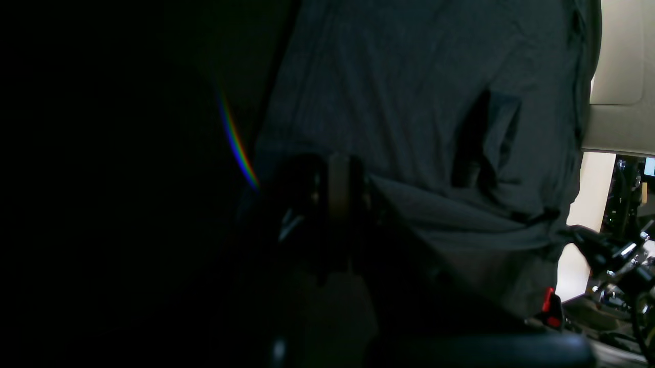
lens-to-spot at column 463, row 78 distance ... 23 cm
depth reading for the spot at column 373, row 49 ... 16 cm
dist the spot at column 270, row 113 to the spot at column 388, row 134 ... 8 cm
